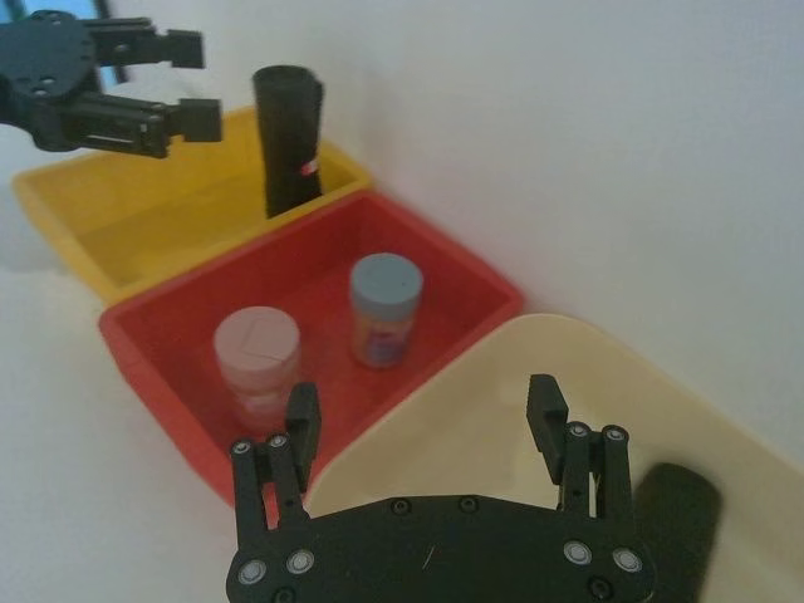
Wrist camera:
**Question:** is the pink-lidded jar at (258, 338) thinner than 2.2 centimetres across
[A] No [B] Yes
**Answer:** A

